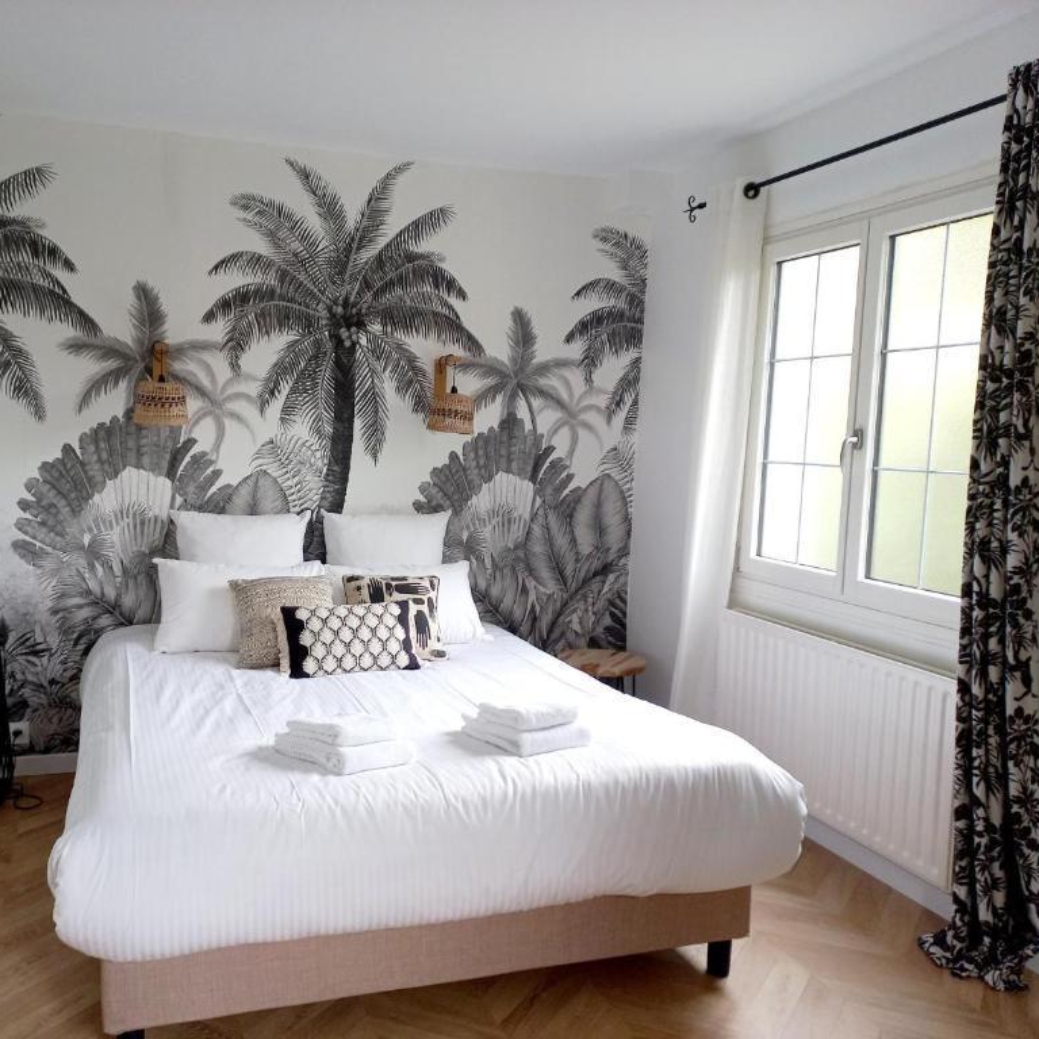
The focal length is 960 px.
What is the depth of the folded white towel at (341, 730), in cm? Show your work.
Edges: (283, 732), (394, 724)
Actual size ≈ 28.4 cm
Size in pixels = √((394 - 283)² + (732 - 724)²) = 111 px
Distance = focal length × actual size / size in pixels = 960 × 28.4 / 111 = 245.6 cm
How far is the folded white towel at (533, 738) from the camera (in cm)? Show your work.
Edges: (463, 734), (589, 737)
Actual size ≈ 33.9 cm
Size in pixels = √((589 - 463)² + (737 - 734)²) = 126 px
Distance = focal length × actual size / size in pixels = 960 × 33.9 / 126 = 258.3 cm
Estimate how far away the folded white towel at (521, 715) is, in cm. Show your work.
Edges: (476, 717), (578, 717)
Actual size ≈ 27.5 cm
Size in pixels = 578 - 476 = 102 px
Distance = focal length × actual size / size in pixels = 960 × 27.5 / 102 = 258.8 cm
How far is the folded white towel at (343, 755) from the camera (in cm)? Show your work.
Edges: (273, 749), (412, 757)
Actual size ≈ 35.1 cm
Size in pixels = √((412 - 273)² + (757 - 749)²) = 139 px
Distance = focal length × actual size / size in pixels = 960 × 35.1 / 139 = 242.4 cm
